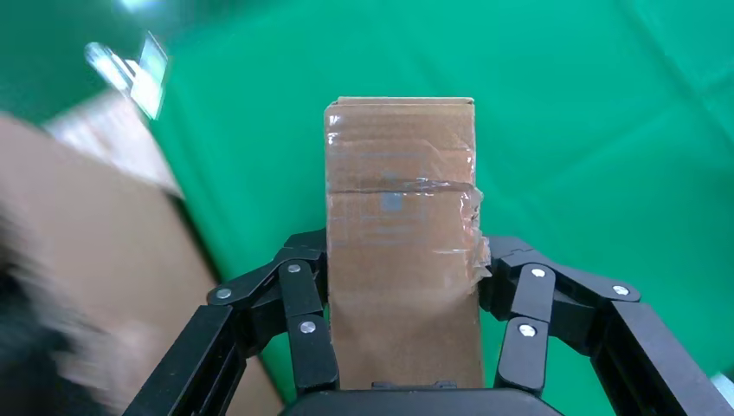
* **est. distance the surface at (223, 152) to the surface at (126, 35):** 0.171 m
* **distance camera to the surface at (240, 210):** 0.404 m
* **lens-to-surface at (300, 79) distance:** 0.420 m
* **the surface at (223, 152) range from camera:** 0.408 m
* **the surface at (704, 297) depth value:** 0.429 m
